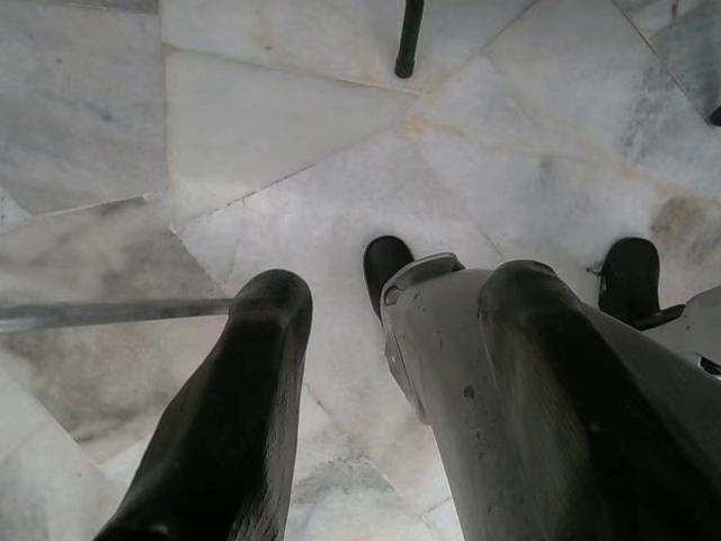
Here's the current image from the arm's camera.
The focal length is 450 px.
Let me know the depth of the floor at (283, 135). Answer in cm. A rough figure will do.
57 cm.

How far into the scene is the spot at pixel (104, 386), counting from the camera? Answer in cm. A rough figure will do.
60 cm.

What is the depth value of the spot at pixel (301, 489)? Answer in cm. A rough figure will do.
62 cm.

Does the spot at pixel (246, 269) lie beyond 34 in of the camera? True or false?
False.

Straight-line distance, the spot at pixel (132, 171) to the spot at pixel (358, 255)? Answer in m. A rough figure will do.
0.31 m.

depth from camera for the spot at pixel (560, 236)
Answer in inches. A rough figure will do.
23 in.

